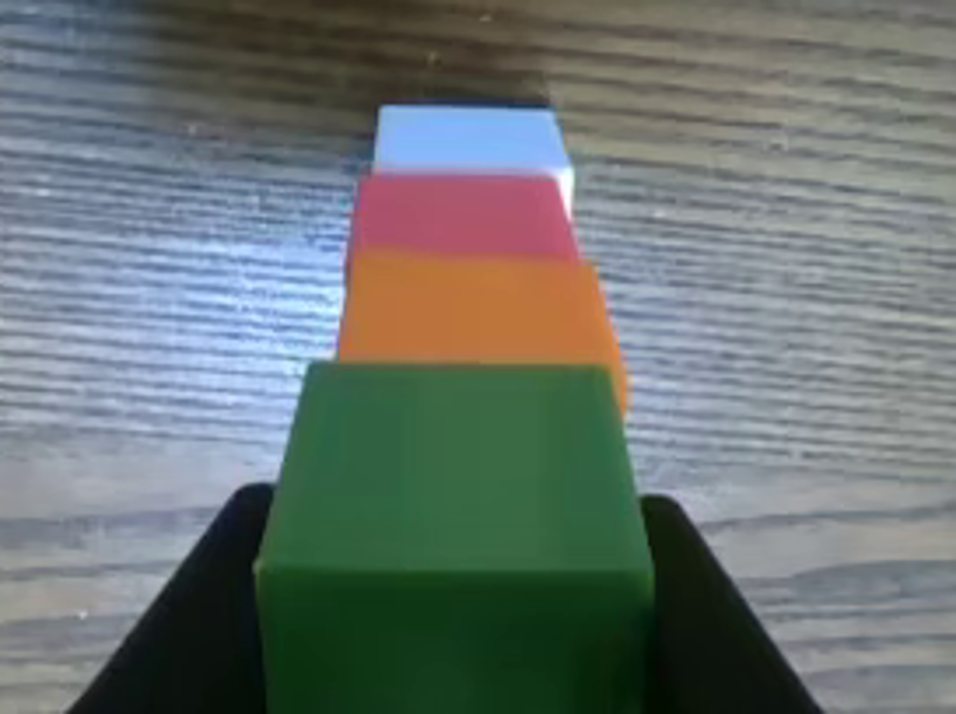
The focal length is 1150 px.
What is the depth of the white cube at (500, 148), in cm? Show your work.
Real size: about 2.7 cm
Opposite edges: (380, 126), (569, 161)
Size in the image = sqrt((569 - 380)^2 + (161 - 126)^2) = 192 px
Distance from the camera = focal length * real size / size in the image = 1150 * 2.7 / 192 = 16.2 cm
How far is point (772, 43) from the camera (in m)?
0.168
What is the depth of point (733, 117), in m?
0.172
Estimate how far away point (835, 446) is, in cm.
19.3
